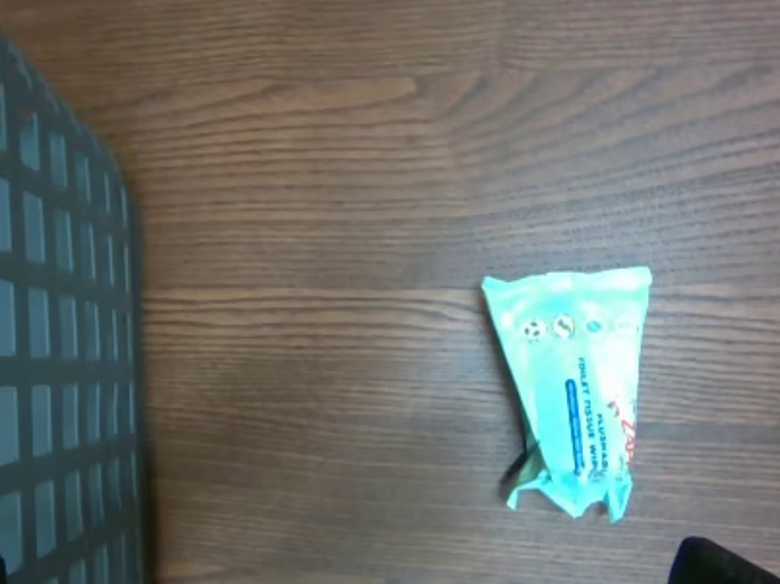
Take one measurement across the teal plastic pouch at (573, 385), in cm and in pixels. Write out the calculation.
Real span: about 12.4 cm
Edge pixels: (566, 274), (582, 511)
Span in the image = sqrt((582 - 566)^2 + (511 - 274)^2) = 238 px
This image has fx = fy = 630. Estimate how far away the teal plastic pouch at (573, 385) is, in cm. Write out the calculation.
Depth = focal length * real span / span in the image = 630 * 12.4 / 238 = 32.8 cm
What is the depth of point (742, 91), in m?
0.332
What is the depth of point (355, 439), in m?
0.358
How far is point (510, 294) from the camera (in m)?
0.336
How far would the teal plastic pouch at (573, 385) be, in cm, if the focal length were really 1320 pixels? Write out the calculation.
Depth = focal length * real span / span in the image = 1320 * 12.4 / 238 = 68.8 cm
